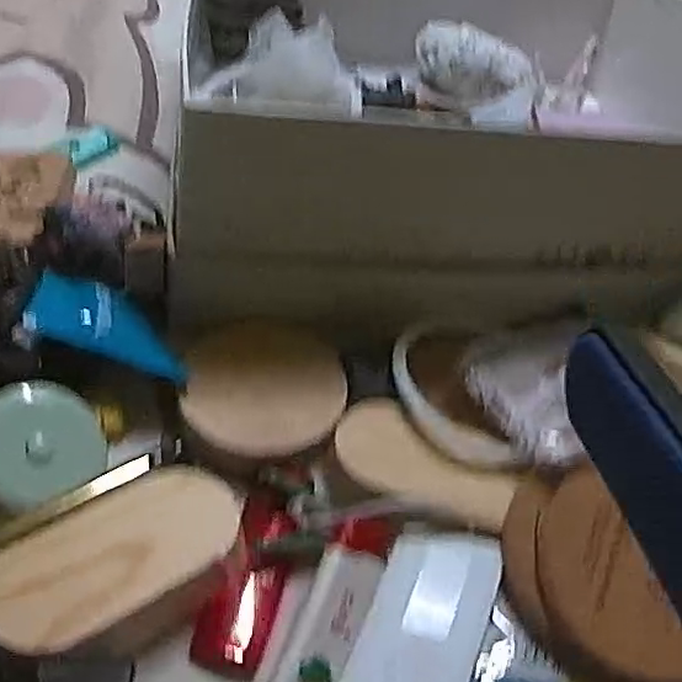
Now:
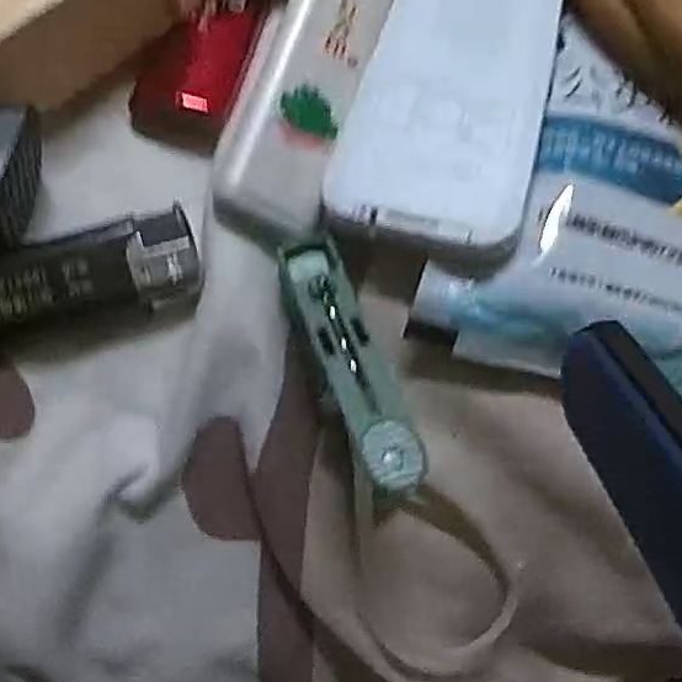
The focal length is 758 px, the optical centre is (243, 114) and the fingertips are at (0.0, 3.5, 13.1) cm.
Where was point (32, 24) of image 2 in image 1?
[133, 614]
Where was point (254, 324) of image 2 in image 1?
out of view
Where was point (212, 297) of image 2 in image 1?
out of view
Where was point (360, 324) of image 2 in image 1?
out of view
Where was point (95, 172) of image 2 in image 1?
out of view
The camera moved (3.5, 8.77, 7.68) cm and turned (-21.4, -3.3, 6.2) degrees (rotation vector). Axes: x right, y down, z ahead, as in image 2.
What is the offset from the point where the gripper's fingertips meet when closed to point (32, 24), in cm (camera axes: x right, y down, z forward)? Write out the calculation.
Match in image 1: (133, 614)
Lens distortion: too large to triangulate
Estimated depth: about 15.0 cm
Right of the camera: about -4.3 cm
Down from the camera: about -1.9 cm
From the fingertips = (right, down, depth) - fingertips = (-4.3, -1.9, 15.0) - (0.0, 3.5, 13.1) = (-4.3, -5.4, 1.9) cm
Between the fingers? no
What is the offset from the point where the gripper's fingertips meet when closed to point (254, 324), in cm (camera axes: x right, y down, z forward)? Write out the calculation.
Match in image 1: out of view, so can't triangulate
Estimated depth: about 13.9 cm
Right of the camera = (x - centre x) * depth / focal length = (254 - 243) * 13.9 / 758 = 0.2 cm
Down from the camera = (y - centre y) * depth / focal length = (324 - 114) * 13.9 / 758 = 3.9 cm
From the fingertips = (right, down, depth) - fingertips = (0.2, 3.9, 13.9) - (0.0, 3.5, 13.1) = (0.2, 0.4, 0.8) cm
Between the fingers? maybe
